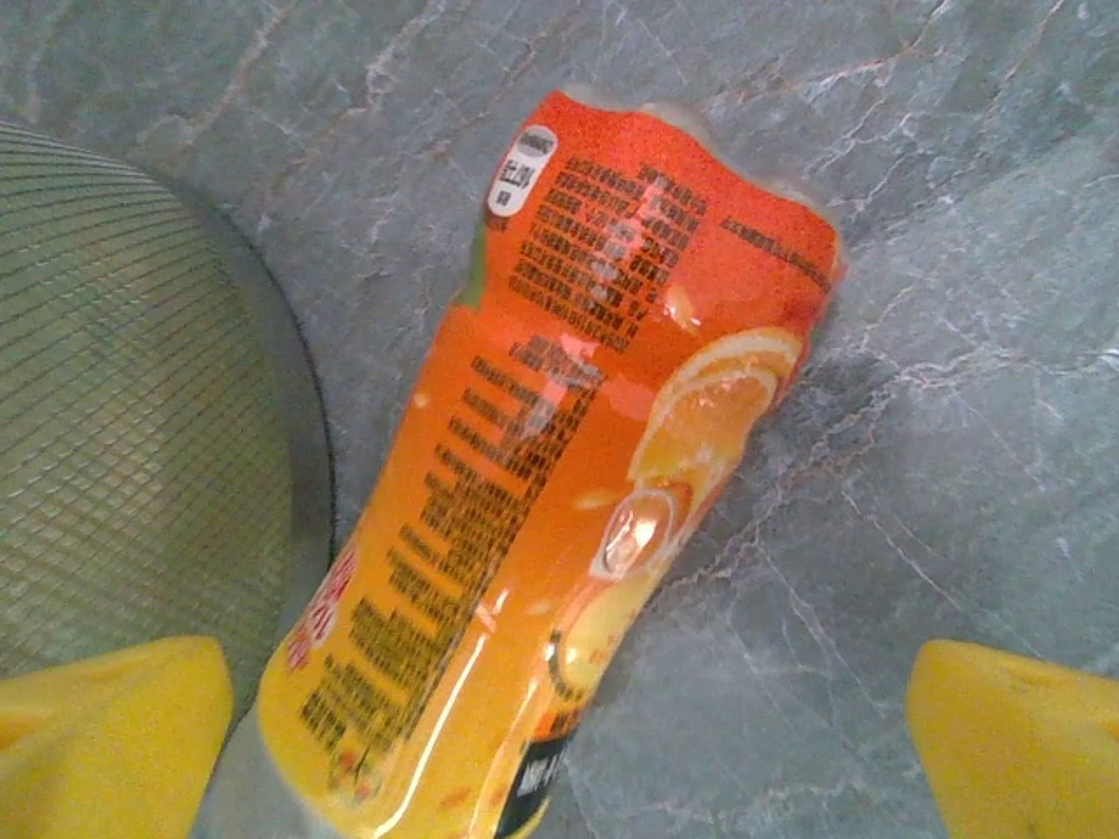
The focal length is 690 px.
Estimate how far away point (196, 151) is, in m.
0.204
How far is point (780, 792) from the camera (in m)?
0.148
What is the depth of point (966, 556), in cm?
13.6
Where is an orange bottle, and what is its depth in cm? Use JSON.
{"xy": [642, 301], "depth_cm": 9.6}
